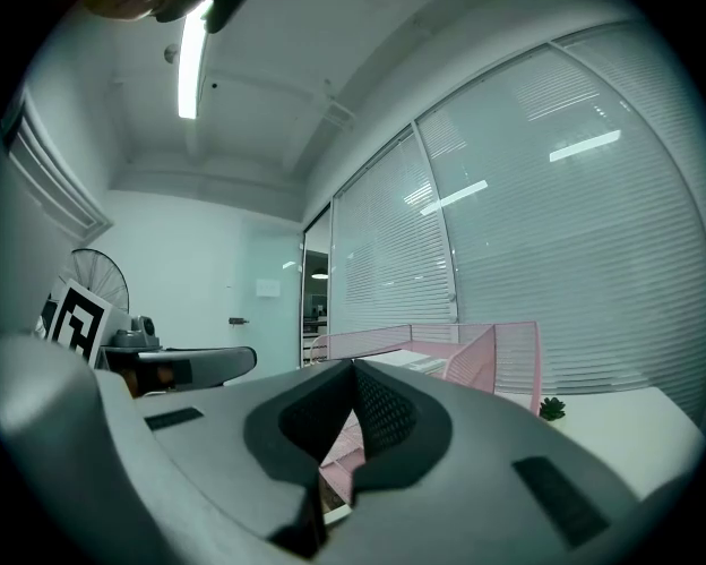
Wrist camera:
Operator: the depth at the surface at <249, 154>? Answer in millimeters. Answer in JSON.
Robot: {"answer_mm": 1951}
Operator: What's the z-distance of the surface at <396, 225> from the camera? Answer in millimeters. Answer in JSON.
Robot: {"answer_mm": 982}
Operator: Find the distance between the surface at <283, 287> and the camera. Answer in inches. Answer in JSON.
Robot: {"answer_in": 85.5}
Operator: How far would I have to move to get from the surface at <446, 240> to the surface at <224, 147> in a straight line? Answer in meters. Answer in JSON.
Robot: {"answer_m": 3.056}
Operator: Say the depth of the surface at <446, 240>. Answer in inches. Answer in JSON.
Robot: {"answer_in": 28.0}
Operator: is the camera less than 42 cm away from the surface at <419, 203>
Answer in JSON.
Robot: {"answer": false}
